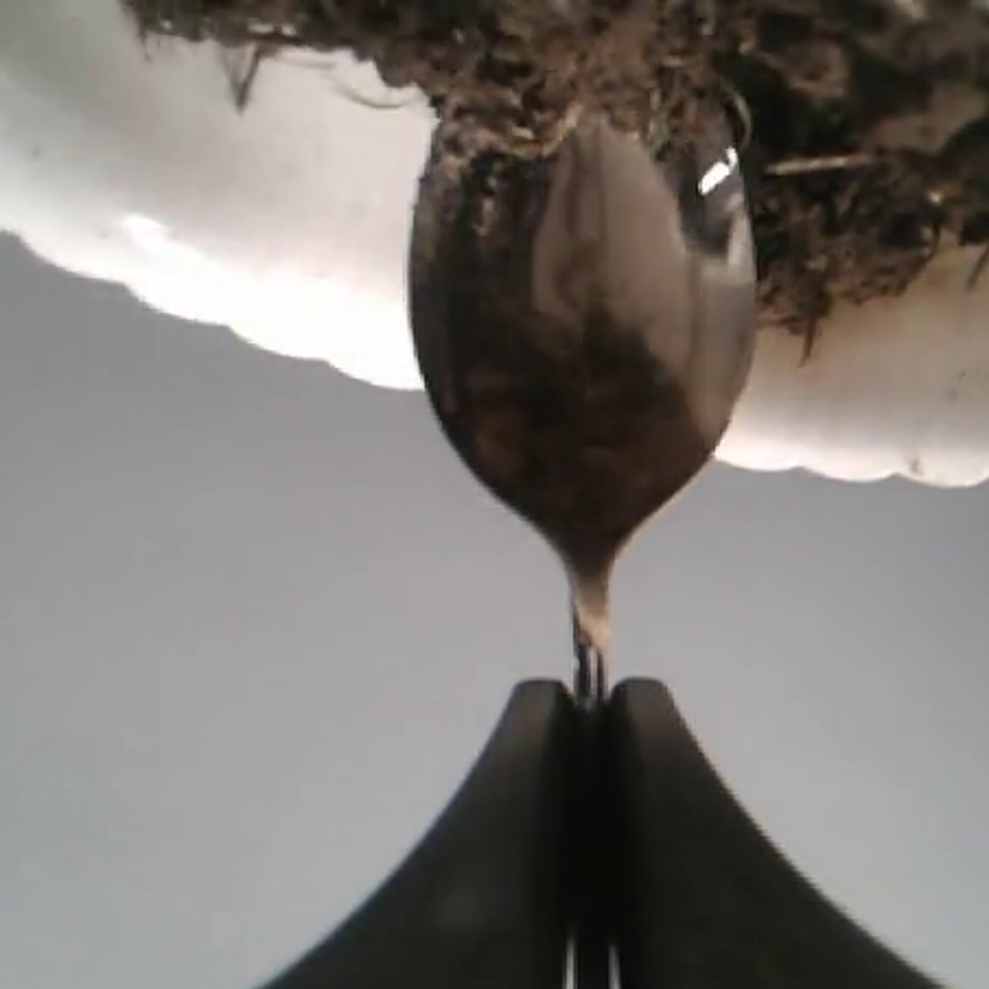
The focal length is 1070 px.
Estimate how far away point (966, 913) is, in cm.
64.3
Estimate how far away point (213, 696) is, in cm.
56.6
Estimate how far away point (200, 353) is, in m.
0.574
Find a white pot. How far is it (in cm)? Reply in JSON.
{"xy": [178, 169], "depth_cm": 13.1}
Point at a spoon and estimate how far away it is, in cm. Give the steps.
Pixel: (583, 274)
Edge pixels: (436, 413), (731, 413)
Size in pixels = 731 - 436 = 295 px
Physical size: about 3.0 cm
Distance from the camera = focal length * physical size / size in pixels = 1070 * 3.0 / 295 = 10.9 cm
